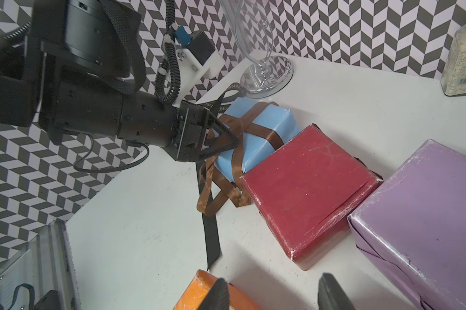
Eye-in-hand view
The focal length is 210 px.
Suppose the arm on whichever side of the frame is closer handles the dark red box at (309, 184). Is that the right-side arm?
yes
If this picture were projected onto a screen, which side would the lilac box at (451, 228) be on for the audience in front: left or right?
right
